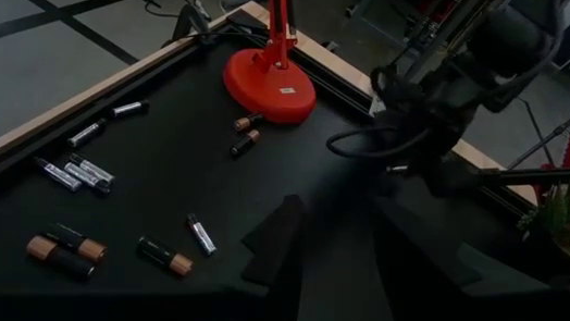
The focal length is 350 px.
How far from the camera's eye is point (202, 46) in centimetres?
53.0

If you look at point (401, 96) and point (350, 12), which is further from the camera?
point (350, 12)

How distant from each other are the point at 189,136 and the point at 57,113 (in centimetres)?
13.3

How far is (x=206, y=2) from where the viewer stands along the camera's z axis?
229.0cm

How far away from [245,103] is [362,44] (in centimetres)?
266.1

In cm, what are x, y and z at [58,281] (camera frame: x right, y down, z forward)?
(-17.2, 9.2, 27.7)

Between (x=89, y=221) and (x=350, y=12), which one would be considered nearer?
(x=89, y=221)

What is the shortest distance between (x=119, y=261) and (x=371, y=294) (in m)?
0.260

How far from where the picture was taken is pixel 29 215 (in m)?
0.297

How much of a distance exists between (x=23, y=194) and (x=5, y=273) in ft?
0.226

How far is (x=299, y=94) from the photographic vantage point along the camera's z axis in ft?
1.752

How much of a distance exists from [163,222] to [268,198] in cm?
12.2

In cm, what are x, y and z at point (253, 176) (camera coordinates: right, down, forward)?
(-3.7, 1.9, 43.0)

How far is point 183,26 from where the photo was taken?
1.815 ft

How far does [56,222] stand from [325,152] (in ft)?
1.109

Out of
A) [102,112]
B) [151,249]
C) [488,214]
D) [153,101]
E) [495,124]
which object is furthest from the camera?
[495,124]

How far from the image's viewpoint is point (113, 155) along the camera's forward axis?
36.6 centimetres

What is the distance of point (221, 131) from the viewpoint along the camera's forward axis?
455 millimetres

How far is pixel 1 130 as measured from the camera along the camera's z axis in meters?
1.199

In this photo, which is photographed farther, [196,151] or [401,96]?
[401,96]

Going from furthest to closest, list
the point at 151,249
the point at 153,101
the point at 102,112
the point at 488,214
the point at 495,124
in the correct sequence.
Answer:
the point at 495,124 > the point at 488,214 > the point at 153,101 > the point at 102,112 > the point at 151,249

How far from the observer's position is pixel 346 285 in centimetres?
38.6

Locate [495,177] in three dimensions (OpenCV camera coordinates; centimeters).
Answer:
(37.0, 3.1, 59.9)
